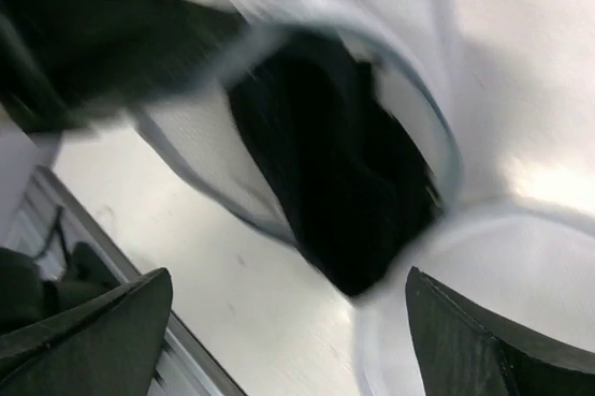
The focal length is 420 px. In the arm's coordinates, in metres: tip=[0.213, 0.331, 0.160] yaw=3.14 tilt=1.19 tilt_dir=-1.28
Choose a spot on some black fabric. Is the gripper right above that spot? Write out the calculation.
Black fabric: at (310, 160)
Where the gripper would land: (431, 298)
Offset right in the picture ≈ -0.016 m
Offset up in the picture ≈ 0.061 m
Picture right, in the arm's axes = (cos(yaw), sin(yaw)) = (cos(3.14), sin(3.14)) = (-1.000, 0.002)
Picture up, in the arm's axes = (-sin(yaw), cos(yaw)) = (-0.002, -1.000)
Move = offset right · picture right + offset up · picture up = -0.016 · (-1.000, 0.002) + 0.061 · (-0.002, -1.000) = (0.016, -0.061) m
Target = tip + move = (0.213, 0.331) + (0.016, -0.061) = (0.229, 0.270) m
Distance to move = √(0.016² + (-0.061)²) = 0.063 m
Lined up (within 0.02 m)? 0.063 ≥ 0.02, so no
